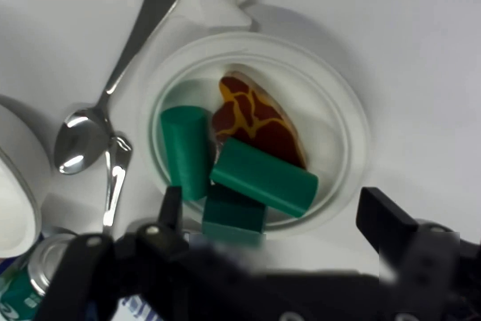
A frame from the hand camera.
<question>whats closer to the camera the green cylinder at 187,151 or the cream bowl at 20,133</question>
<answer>green cylinder</answer>
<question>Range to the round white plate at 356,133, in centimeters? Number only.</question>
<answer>20.1</answer>
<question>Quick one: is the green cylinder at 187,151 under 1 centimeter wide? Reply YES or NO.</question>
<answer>NO.</answer>
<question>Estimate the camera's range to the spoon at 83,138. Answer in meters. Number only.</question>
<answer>0.250</answer>
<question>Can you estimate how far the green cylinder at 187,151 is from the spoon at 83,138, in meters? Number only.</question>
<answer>0.091</answer>
